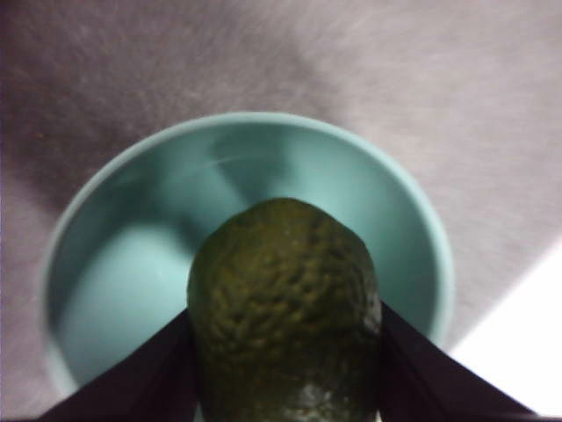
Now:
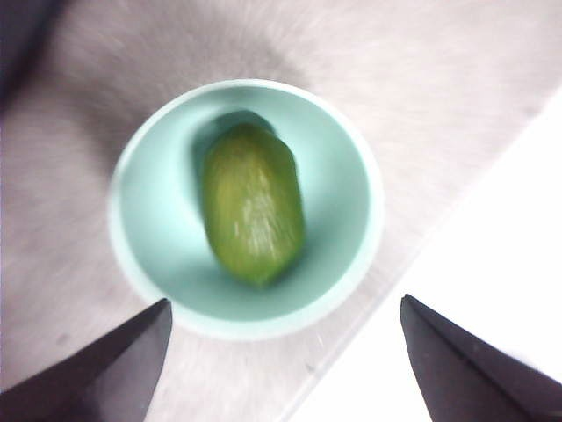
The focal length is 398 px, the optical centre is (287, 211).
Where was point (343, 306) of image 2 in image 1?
hidden
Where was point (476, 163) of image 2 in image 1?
[548, 219]
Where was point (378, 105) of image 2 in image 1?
[432, 139]
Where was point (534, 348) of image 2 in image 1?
out of view
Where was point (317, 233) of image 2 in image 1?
hidden
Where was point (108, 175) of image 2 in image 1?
[61, 211]
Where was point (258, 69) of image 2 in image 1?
[279, 80]
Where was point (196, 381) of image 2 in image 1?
out of view
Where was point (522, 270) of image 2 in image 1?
out of view
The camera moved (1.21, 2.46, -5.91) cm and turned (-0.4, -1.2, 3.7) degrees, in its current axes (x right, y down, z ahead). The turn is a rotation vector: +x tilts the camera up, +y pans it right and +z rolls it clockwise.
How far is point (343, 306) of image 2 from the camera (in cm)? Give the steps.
Same point in image 1: hidden, so can't triangulate
Depth by eye ≈ 26.7 cm
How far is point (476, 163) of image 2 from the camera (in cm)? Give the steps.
Same point in image 1: (548, 219)
Lens distortion: small
Corrected for the turn = (548, 219) rotated by (0.4, 1.2, -3.7) degrees = (560, 199)
Shift in x = 560 − 476 = 84 px
Pixels from centre = 560 − 287 = 273 px
Depth = (focal length × move right − pixels from centre × move ahead) ÷ shift = (398 × 1.21 − 273 × (-5.91)) ÷ 84 = (481.58 − (-1613.43)) ÷ 84 = 2095.01 ÷ 84 = 24.9 cm
